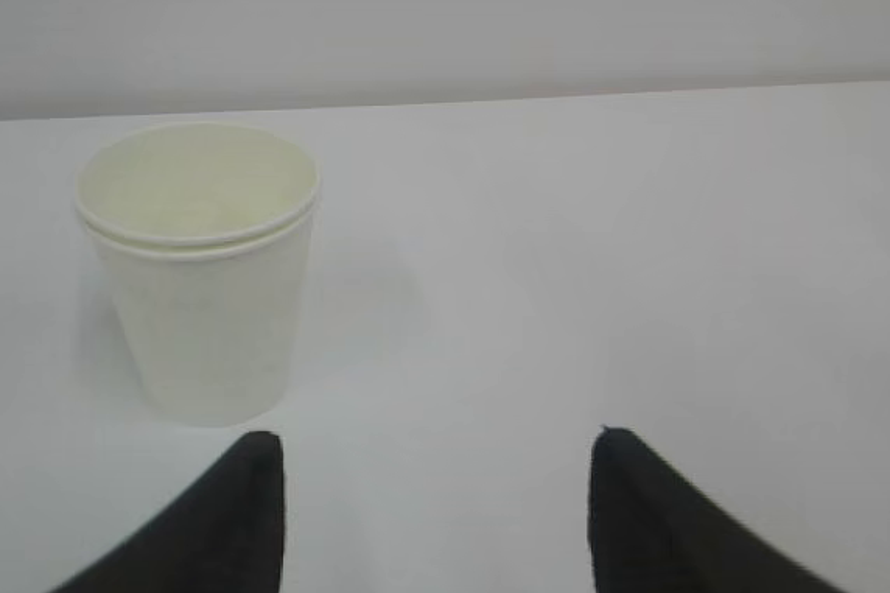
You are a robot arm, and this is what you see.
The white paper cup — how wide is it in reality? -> Approximately 5.9 centimeters
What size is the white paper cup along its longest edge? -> Approximately 9.8 centimeters
